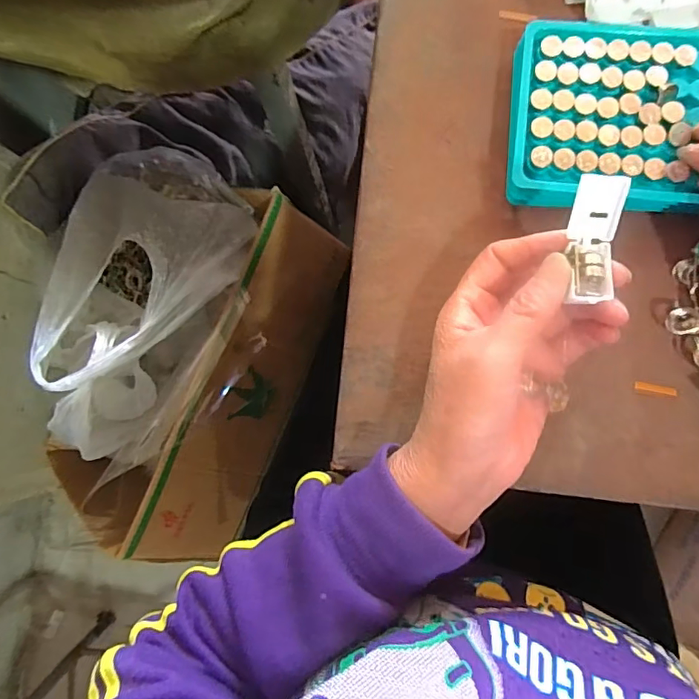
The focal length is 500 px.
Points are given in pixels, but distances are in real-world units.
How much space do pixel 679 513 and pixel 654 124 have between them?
0.857 m

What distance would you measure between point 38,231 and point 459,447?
27.10 inches

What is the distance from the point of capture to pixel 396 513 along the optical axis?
234mm

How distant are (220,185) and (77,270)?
10.32 inches

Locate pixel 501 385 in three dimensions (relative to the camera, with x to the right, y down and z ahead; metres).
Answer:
(0.066, 0.016, 0.216)

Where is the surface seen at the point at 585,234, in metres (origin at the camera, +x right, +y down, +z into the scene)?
(0.104, -0.051, 0.219)

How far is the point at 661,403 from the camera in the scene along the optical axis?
0.271 m

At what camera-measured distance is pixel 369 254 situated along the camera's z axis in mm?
294

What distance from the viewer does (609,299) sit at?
8.50 inches

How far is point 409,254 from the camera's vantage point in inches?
11.48

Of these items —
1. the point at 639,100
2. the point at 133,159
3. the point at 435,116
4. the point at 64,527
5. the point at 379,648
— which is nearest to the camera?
the point at 379,648

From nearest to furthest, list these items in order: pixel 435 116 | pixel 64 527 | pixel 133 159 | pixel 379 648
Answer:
1. pixel 379 648
2. pixel 435 116
3. pixel 133 159
4. pixel 64 527

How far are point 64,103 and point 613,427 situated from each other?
124.5 centimetres

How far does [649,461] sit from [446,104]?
9.16 inches

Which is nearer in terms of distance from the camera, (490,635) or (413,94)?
(490,635)

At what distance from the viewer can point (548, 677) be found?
0.234 meters

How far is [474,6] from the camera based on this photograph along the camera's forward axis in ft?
0.992

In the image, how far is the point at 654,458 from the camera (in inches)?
10.53

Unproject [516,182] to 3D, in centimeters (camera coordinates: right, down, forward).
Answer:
(9.0, -9.0, 26.9)

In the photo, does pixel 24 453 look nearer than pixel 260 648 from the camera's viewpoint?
No

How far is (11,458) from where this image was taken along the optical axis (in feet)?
2.144

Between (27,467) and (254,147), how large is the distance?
55.0 centimetres

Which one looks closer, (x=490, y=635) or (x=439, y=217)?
(x=490, y=635)
